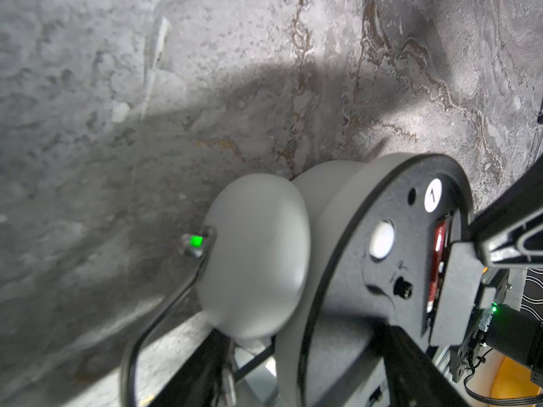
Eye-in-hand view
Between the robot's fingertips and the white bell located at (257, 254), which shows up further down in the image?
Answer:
The robot's fingertips
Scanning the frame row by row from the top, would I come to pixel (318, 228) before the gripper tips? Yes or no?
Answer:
Yes
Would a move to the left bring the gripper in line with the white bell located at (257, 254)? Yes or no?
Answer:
Yes
